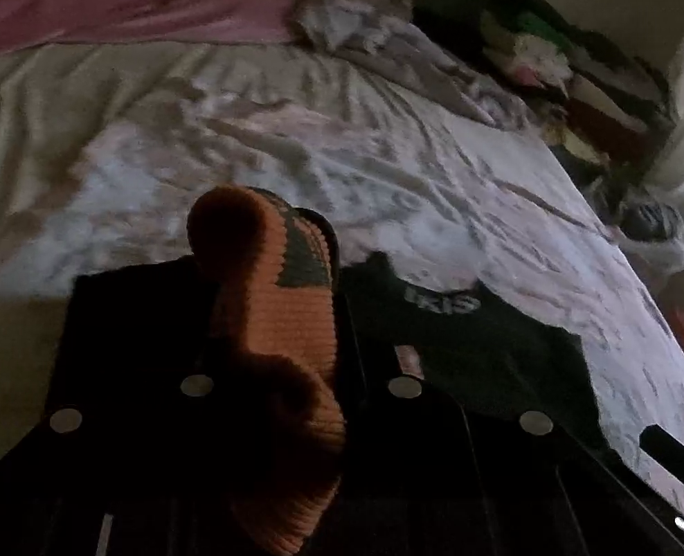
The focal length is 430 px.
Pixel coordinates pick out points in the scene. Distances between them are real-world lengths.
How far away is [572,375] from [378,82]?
74.4 cm

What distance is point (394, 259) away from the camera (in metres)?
0.436

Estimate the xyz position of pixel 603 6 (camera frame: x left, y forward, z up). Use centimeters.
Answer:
(-161.6, 179.0, 148.1)

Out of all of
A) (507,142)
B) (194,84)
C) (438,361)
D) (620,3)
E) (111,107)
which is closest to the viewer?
(438,361)

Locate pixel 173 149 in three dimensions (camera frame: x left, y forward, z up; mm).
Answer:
(182, 420, 135)

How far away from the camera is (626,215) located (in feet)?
4.675

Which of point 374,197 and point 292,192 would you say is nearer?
point 292,192

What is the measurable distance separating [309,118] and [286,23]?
1.376ft

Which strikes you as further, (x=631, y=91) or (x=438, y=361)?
(x=631, y=91)

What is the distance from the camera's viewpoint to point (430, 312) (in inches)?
15.32

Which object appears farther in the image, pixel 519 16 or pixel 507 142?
pixel 519 16

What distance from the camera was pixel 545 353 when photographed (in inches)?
16.43

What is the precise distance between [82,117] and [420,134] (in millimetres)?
574

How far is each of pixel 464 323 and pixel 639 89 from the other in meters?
1.940

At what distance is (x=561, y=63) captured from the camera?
1.500 m

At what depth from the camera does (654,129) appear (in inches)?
61.72

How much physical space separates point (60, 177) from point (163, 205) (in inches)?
4.08

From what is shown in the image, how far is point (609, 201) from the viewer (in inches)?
59.03

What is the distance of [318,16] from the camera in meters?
0.833

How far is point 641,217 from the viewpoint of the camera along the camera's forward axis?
1397 millimetres

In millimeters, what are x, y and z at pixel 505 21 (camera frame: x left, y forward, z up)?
(-775, 1575, 1109)

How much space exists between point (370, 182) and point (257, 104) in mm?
194

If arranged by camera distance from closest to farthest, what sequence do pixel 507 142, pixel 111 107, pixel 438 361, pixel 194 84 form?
pixel 438 361 → pixel 111 107 → pixel 194 84 → pixel 507 142
